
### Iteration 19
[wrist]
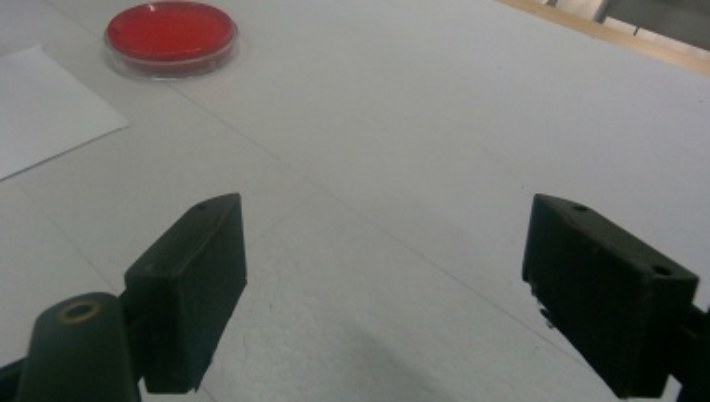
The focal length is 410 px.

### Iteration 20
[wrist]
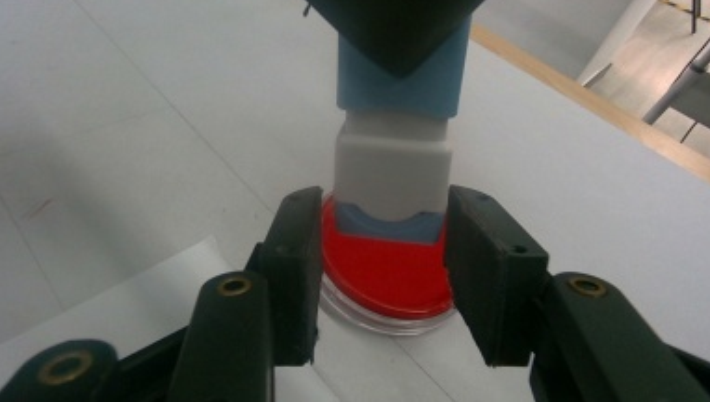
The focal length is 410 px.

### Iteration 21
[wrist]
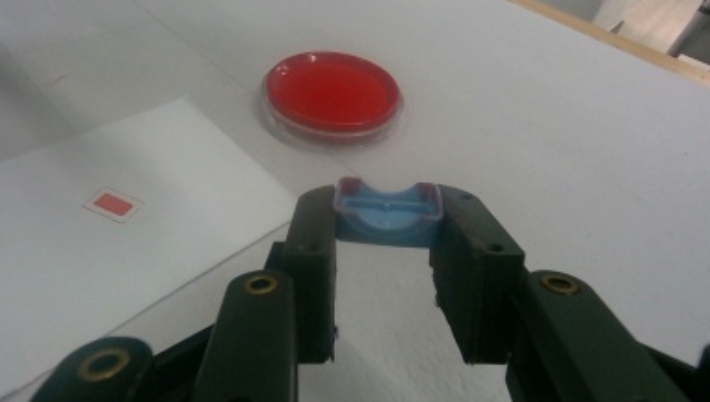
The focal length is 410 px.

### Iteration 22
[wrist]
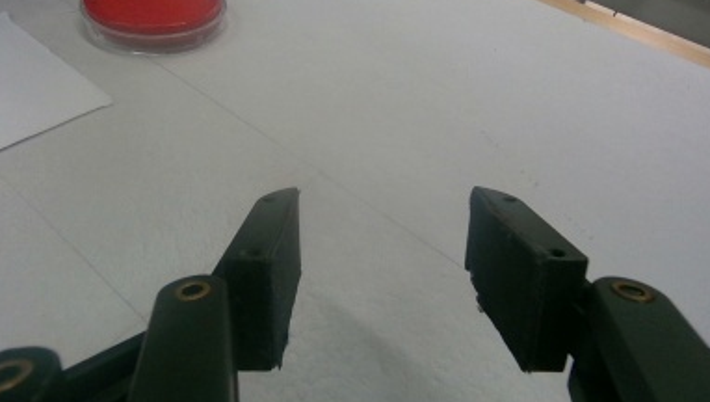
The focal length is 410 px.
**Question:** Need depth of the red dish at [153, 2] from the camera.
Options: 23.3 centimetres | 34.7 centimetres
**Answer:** 23.3 centimetres

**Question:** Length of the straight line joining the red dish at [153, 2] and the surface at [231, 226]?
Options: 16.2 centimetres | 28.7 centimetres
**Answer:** 16.2 centimetres

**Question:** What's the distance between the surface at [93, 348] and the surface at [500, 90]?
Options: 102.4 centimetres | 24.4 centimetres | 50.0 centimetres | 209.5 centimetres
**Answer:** 24.4 centimetres

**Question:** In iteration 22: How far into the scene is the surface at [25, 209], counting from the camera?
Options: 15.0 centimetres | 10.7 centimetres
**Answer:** 15.0 centimetres

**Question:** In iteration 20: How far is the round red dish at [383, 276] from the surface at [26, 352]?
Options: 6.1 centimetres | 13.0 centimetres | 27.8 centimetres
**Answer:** 13.0 centimetres

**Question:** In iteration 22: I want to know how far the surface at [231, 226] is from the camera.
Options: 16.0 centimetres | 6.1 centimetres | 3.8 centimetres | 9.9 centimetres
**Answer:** 16.0 centimetres

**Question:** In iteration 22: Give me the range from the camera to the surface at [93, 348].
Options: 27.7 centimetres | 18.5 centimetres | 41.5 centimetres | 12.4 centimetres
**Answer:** 12.4 centimetres

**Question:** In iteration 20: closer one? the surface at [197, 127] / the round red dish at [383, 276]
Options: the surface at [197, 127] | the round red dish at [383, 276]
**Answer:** the round red dish at [383, 276]

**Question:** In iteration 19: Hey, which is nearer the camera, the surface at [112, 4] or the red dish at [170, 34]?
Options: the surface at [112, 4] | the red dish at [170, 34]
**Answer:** the red dish at [170, 34]

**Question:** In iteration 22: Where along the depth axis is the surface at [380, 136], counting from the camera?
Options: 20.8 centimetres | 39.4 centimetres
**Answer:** 20.8 centimetres

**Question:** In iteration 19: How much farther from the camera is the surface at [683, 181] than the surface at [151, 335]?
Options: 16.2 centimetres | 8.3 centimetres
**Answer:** 16.2 centimetres

